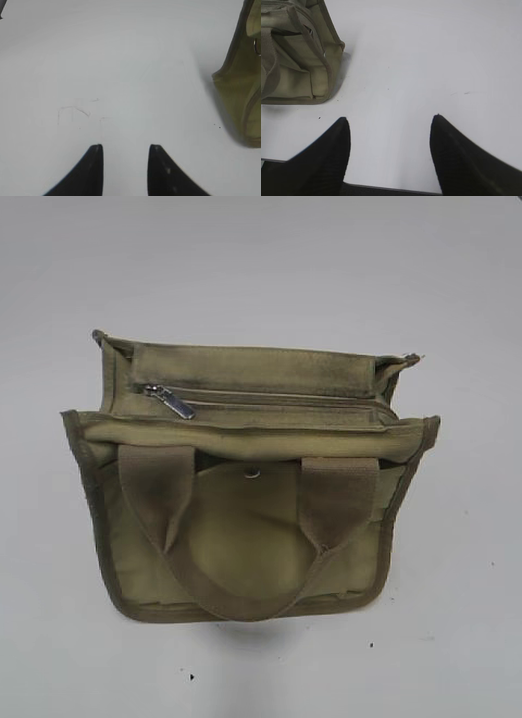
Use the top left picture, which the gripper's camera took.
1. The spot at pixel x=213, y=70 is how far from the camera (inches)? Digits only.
18.2
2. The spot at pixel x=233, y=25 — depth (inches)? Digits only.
22.2
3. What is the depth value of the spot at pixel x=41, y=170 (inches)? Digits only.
13.1
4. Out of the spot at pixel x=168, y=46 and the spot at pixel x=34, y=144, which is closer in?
spot at pixel x=34, y=144
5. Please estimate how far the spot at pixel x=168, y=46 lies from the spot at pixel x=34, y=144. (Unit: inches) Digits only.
12.8
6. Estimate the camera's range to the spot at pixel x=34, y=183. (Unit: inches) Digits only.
12.6
